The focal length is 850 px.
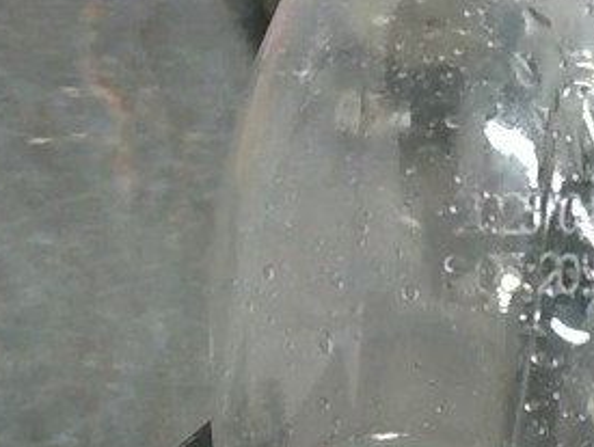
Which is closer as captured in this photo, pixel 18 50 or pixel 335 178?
pixel 335 178

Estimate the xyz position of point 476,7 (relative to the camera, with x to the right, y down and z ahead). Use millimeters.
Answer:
(16, -19, 75)

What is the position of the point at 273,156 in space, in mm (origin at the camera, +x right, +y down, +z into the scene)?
(-2, -6, 84)

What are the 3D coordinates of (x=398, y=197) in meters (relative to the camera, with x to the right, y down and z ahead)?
(0.009, -0.002, 0.076)

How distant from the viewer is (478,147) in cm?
7.5

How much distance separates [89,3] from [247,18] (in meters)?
0.113

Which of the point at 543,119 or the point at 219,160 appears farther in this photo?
the point at 219,160

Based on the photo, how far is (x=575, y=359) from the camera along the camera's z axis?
0.075 metres

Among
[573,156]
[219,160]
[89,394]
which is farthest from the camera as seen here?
[219,160]

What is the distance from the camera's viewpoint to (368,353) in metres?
0.076

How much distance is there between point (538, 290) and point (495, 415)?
12mm

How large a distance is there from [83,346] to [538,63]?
1.471ft

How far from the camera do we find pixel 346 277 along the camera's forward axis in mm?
78

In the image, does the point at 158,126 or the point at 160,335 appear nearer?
the point at 160,335

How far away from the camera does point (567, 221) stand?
74 millimetres

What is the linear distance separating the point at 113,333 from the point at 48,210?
94 mm

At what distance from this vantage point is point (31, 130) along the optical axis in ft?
1.892

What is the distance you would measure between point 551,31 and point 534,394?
0.033 m

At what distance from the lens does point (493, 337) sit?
0.242 ft

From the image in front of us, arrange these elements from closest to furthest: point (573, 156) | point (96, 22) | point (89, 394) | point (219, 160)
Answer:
point (573, 156) → point (89, 394) → point (219, 160) → point (96, 22)

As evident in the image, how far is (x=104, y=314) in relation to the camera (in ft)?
1.659

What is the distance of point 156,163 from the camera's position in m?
0.578

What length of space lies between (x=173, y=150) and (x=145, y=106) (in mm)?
40
